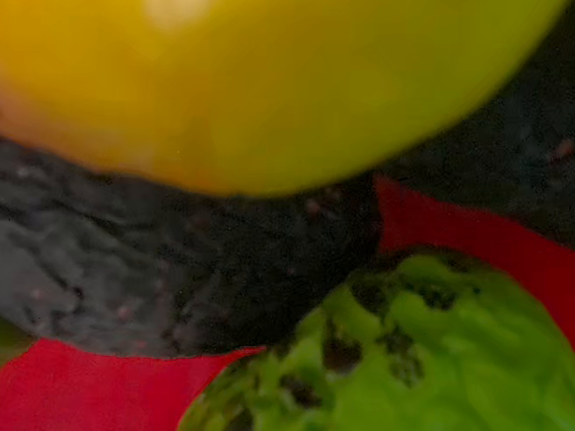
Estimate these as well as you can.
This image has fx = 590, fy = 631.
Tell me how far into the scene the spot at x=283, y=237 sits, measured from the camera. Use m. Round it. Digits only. 0.08
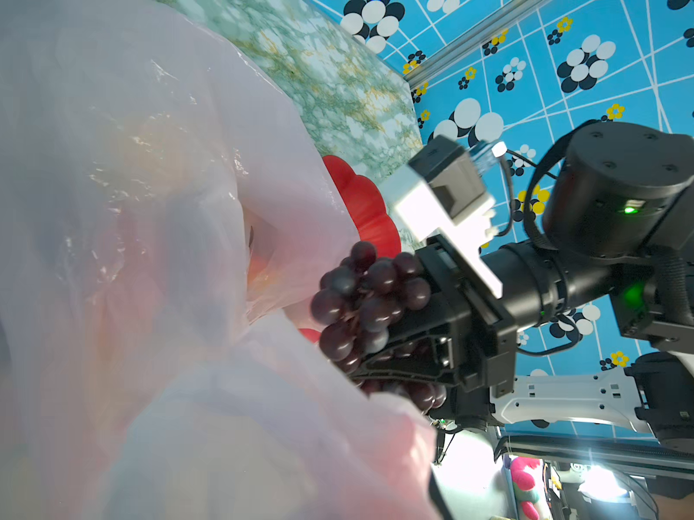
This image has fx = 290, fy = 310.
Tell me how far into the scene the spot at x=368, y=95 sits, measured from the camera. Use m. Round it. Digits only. 0.67
